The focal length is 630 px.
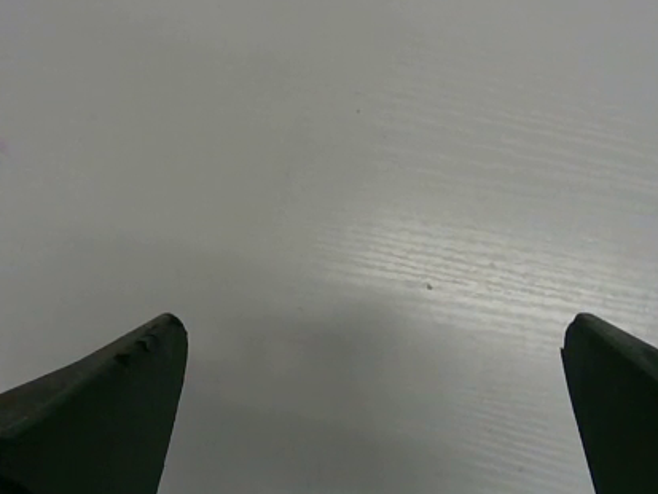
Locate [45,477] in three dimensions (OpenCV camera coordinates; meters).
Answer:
(-0.039, 0.032, 0.090)

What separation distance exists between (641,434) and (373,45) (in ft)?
0.706

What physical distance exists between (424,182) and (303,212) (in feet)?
0.177

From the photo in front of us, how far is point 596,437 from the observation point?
0.123 meters

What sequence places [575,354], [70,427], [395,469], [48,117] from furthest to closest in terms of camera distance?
1. [48,117]
2. [395,469]
3. [575,354]
4. [70,427]

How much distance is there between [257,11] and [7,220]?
0.142 m

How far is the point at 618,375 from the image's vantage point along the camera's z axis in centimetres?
11.1

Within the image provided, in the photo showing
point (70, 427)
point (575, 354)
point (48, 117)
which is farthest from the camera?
point (48, 117)

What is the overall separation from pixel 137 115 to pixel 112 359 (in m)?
0.188

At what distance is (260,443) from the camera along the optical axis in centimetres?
26.5

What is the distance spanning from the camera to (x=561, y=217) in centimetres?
26.4

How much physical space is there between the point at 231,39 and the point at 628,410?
9.18 inches

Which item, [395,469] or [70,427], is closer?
[70,427]

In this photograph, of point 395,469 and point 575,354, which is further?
point 395,469

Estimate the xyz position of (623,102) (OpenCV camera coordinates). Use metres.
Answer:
(0.131, -0.064, 0.267)

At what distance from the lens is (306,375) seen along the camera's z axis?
10.48 inches

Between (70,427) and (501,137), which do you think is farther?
(501,137)

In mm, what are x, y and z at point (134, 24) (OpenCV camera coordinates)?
(-87, -100, 285)

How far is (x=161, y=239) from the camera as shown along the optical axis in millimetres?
275

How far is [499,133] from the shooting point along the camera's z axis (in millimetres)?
269

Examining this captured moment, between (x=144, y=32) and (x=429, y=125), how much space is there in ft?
0.439

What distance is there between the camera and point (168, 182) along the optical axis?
0.277 meters

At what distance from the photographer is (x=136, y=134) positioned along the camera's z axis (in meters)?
0.280
